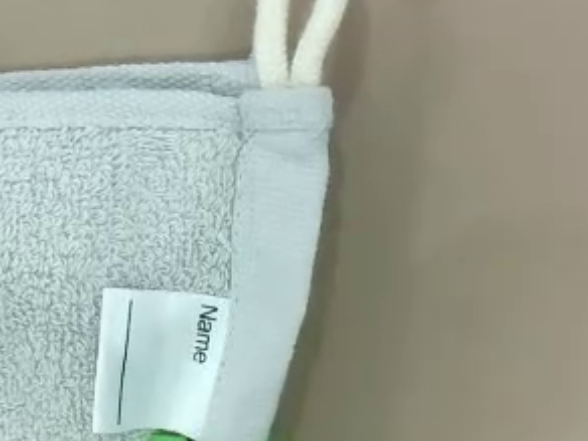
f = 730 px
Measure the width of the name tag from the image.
That'd be about 2.5 centimeters.

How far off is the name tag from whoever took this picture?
I'd say 14.8 centimeters.

